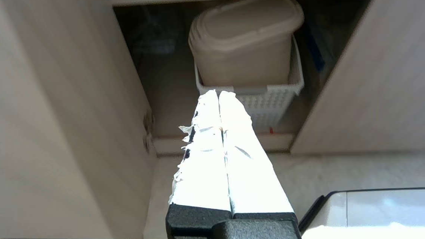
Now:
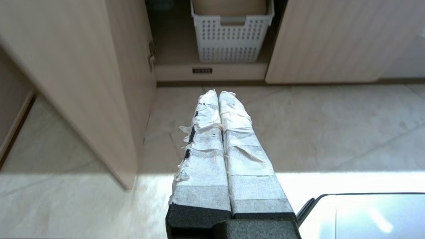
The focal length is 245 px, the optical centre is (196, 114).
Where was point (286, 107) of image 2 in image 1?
[317, 183]
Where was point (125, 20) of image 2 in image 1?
[105, 123]
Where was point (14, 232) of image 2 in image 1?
out of view
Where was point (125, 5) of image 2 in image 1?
[104, 103]
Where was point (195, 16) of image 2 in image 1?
[201, 87]
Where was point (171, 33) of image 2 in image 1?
[172, 88]
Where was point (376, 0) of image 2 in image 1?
out of view
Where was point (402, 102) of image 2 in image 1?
out of view
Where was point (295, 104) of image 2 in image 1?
[328, 179]
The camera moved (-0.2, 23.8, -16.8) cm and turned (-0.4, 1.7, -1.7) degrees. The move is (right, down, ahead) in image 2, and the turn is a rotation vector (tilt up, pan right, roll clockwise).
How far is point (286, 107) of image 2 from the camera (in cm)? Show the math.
In image 1: (317, 183)
Lens distortion: small
Corrected for the turn = (317, 183) rotated by (0.4, -1.7, 1.7) degrees = (306, 184)
Parallax in y = 184 - 107 = 77 px
Pixels from centre = 184 - 114 = 70 px
Depth = (focal length × move down - pixels from centre × move ahead) / parallax = (245 × 23.8 - 70 × (-16.8)) / 77 = (5831 - (-1176)) / 77 = 7007 / 77 = 91.0 cm
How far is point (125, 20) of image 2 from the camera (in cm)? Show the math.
In image 1: (105, 123)
Lens distortion: small
Corrected for the turn = (105, 123) rotated by (0.4, -1.7, 1.7) degrees = (96, 119)
Parallax in y = 119 - 20 = 99 px
Pixels from centre = 119 - 114 = 5 px
Depth = (focal length × move down - pixels from centre × move ahead) / parallax = (245 × 23.8 - 5 × (-16.8)) / 99 = (5831 - (-84)) / 99 = 5915 / 99 = 59.7 cm
